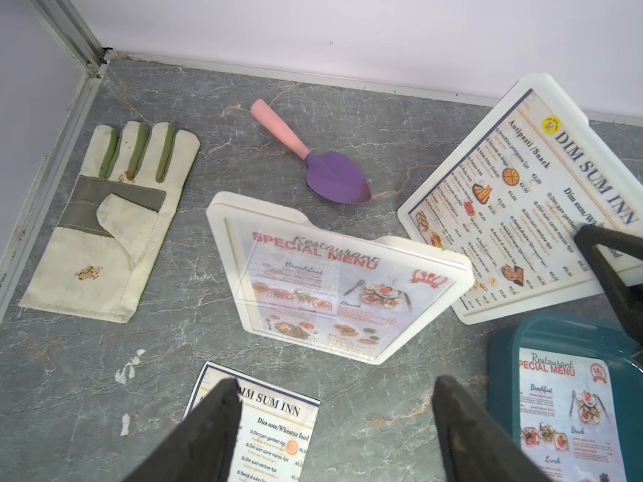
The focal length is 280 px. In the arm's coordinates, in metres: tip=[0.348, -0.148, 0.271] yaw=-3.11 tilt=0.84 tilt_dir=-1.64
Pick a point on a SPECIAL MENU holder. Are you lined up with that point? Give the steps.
SPECIAL MENU holder: at (339, 285)
Going straight down, the gripper lands at: (307, 363)
Gap right in the image ≈ 0.018 m
Gap up in the image ≈ 0.055 m
Image right, in the arm's axes = (cos(yaw), sin(yaw)) = (cos(-3.11), sin(-3.11)) = (-1.000, -0.032)
Image up, in the arm's axes = (-sin(yaw), cos(yaw)) = (0.032, -1.000)
Move = gap right × image right + gap up × image up = 0.018 × (-1.000, -0.032) + 0.055 × (0.032, -1.000) = (-0.016, -0.056) m
Goal = tip + move = (0.348, -0.148) + (-0.016, -0.056) = (0.332, -0.204) m
Length of the move = √((-0.016)² + (-0.056)²) = 0.058 m
Lined up (within 0.02 m)? 0.058 ≥ 0.02, so no
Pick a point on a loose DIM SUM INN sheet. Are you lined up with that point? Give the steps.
Loose DIM SUM INN sheet: at (273, 421)
Going straight down, the gripper lands at: (307, 363)
Gap right in the image ≈ -0.036 m
Gap up in the image ≈ -0.057 m
Image right, in the arm's axes = (cos(yaw), sin(yaw)) = (cos(-3.11), sin(-3.11)) = (-1.000, -0.032)
Image up, in the arm's axes = (-sin(yaw), cos(yaw)) = (0.032, -1.000)
Move = gap right × image right + gap up × image up = -0.036 × (-1.000, -0.032) + (-0.057) × (0.032, -1.000) = (0.034, 0.058) m
Goal = tip + move = (0.348, -0.148) + (0.034, 0.058) = (0.382, -0.090) m
Length of the move = √(0.034² + 0.058²) = 0.067 m
Lined up (within 0.02 m)? 0.067 ≥ 0.02, so no
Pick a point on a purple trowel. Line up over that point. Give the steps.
Purple trowel: at (330, 177)
Going straight down, the gripper lands at: (307, 363)
Gap right in the image ≈ 0.027 m
Gap up in the image ≈ 0.235 m
Image right, in the arm's axes = (cos(yaw), sin(yaw)) = (cos(-3.11), sin(-3.11)) = (-1.000, -0.032)
Image up, in the arm's axes = (-sin(yaw), cos(yaw)) = (0.032, -1.000)
Move = gap right × image right + gap up × image up = 0.027 × (-1.000, -0.032) + 0.235 × (0.032, -1.000) = (-0.019, -0.236) m
Goal = tip + move = (0.348, -0.148) + (-0.019, -0.236) = (0.329, -0.384) m
Length of the move = √((-0.019)² + (-0.236)²) = 0.237 m
Lined up already (within 0.02 m)? 0.237 ≥ 0.02, so no
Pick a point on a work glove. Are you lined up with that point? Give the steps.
Work glove: at (111, 223)
Going straight down, the gripper lands at: (307, 363)
Gap right in the image ≈ -0.257 m
Gap up in the image ≈ 0.157 m
Image right, in the arm's axes = (cos(yaw), sin(yaw)) = (cos(-3.11), sin(-3.11)) = (-1.000, -0.032)
Image up, in the arm's axes = (-sin(yaw), cos(yaw)) = (0.032, -1.000)
Move = gap right × image right + gap up × image up = -0.257 × (-1.000, -0.032) + 0.157 × (0.032, -1.000) = (0.262, -0.149) m
Goal = tip + move = (0.348, -0.148) + (0.262, -0.149) = (0.610, -0.297) m
Length of the move = √(0.262² + (-0.149)²) = 0.301 m
Lined up (within 0.02 m)? 0.301 ≥ 0.02, so no
